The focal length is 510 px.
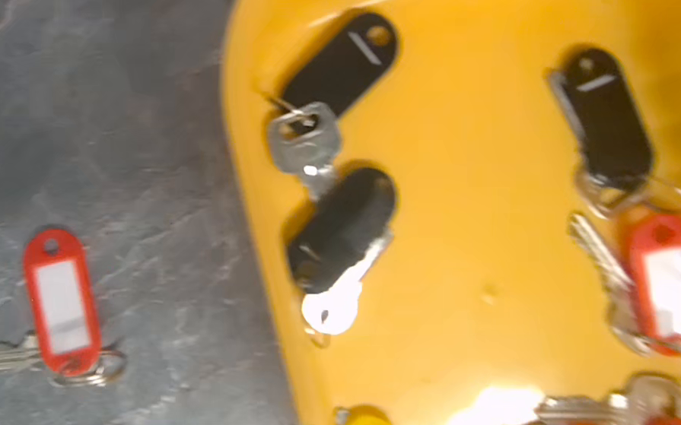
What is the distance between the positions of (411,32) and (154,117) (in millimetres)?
98

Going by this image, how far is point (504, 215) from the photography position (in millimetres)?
210

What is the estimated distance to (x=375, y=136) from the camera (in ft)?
0.638

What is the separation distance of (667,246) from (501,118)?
0.228ft

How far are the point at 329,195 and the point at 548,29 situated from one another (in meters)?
0.099

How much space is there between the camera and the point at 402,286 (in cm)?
20.1

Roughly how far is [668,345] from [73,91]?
22.9 centimetres

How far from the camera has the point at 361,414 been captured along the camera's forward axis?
200 mm

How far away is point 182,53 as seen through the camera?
0.174 m

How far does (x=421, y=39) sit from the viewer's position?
197mm

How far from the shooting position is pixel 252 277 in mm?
188

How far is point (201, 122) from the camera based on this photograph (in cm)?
17.8

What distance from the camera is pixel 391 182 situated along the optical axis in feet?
0.630

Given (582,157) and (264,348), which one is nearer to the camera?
(264,348)

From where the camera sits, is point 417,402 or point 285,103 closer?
point 285,103

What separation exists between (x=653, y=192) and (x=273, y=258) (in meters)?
0.161

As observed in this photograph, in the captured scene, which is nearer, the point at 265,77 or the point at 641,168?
the point at 265,77

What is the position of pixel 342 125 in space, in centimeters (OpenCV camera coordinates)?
(-0.1, -3.0, 19.1)

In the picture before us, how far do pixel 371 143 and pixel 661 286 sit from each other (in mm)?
112

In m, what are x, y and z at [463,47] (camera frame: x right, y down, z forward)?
(0.042, -0.057, 0.202)

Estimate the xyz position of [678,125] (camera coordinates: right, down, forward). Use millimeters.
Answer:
(113, -31, 219)
